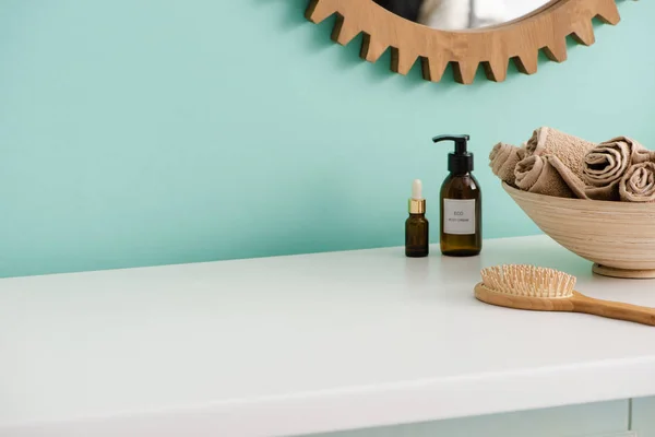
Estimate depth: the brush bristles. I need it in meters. 1.49 m
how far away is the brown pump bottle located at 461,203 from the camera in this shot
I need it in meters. 1.73 m
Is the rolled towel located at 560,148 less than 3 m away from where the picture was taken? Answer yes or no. yes
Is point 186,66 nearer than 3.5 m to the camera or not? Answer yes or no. yes
